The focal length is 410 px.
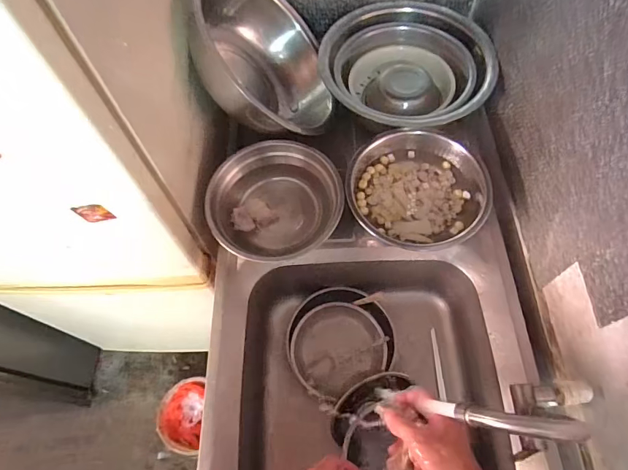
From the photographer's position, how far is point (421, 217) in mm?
733

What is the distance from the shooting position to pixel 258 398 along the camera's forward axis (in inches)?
29.41

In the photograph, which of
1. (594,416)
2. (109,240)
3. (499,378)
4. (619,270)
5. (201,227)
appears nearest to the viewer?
(619,270)

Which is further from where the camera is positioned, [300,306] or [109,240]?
[109,240]

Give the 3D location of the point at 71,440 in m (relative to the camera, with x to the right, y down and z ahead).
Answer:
(-0.765, 0.647, 1.283)

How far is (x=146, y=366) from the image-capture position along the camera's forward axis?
4.696 ft

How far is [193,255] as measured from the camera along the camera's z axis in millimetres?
702

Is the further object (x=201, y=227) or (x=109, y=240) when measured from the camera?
(x=109, y=240)

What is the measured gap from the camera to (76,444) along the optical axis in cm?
128.5

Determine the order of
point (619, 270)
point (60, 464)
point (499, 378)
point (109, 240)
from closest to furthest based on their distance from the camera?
point (619, 270)
point (499, 378)
point (109, 240)
point (60, 464)

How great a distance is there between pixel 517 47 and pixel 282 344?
0.69m

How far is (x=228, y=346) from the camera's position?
0.67 metres

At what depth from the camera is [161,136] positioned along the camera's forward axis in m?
0.63

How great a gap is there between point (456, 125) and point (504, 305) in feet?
1.28

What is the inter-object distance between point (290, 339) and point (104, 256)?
0.53 meters

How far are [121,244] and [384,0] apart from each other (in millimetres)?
836

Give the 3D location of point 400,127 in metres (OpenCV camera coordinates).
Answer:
(0.160, -0.199, 0.754)

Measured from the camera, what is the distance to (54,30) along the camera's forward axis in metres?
0.35

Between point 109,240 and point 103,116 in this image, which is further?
point 109,240

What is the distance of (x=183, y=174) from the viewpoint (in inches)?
26.95

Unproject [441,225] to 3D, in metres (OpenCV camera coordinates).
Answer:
(0.227, -0.018, 0.725)

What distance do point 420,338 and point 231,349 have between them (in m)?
0.39

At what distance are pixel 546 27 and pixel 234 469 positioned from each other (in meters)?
0.81
